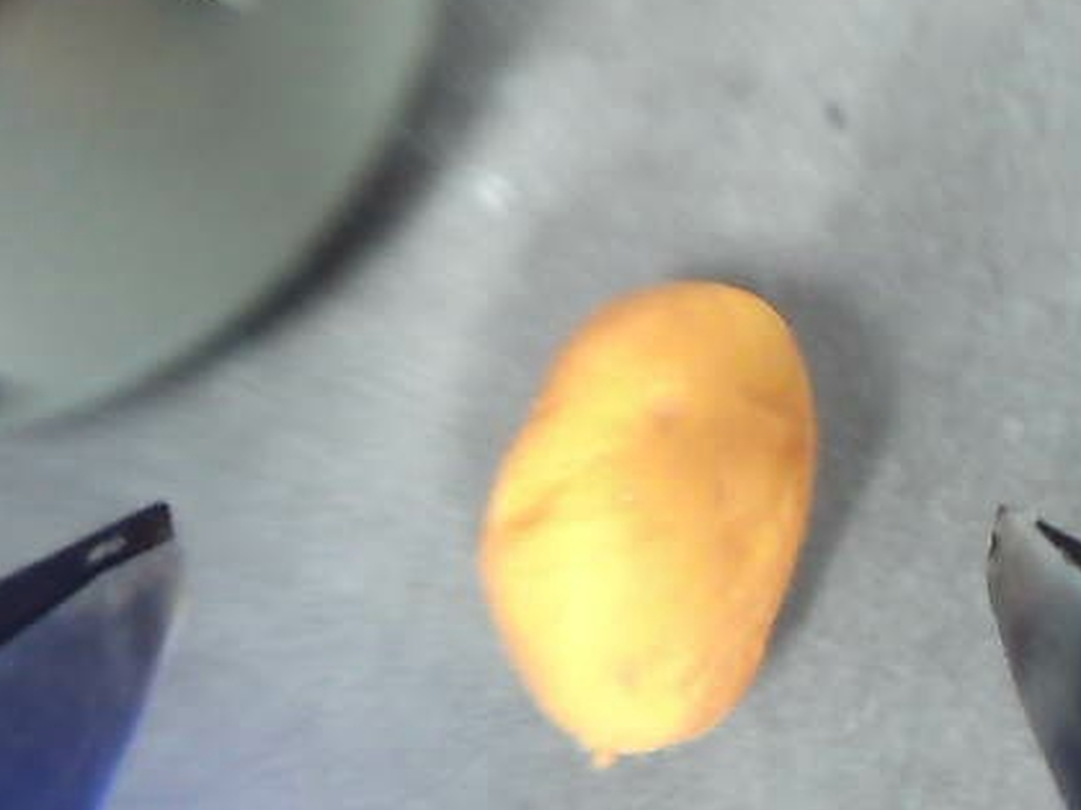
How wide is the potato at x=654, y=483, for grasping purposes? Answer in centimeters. 6.0 cm.
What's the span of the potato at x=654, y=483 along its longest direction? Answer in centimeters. 9.2 cm.
